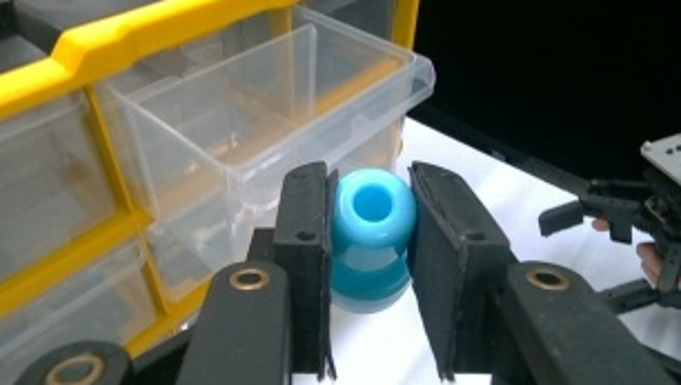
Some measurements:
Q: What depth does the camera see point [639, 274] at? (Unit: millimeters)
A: Looks like 512 millimeters.
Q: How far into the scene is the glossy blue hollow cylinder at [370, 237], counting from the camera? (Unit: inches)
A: Depth: 3.7 inches.
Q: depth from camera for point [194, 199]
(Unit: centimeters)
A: Roughly 19.5 centimeters from the viewpoint.
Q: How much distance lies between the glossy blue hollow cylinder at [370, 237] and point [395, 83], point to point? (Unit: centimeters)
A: Roughly 13.0 centimeters in a straight line.
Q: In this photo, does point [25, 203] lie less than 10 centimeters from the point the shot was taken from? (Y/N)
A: N.
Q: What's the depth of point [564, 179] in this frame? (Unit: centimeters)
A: The camera is 119.2 centimeters from point [564, 179].
